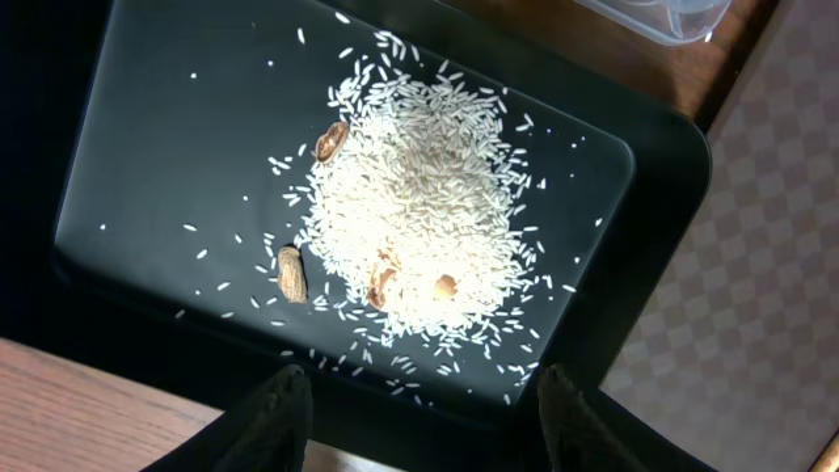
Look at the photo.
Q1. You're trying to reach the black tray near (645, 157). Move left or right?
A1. right

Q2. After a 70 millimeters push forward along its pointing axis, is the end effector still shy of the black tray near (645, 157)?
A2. yes

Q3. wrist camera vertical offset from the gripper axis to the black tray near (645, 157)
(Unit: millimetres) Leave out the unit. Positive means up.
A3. 18

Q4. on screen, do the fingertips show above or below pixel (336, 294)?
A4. below

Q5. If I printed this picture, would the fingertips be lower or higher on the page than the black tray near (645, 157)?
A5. lower

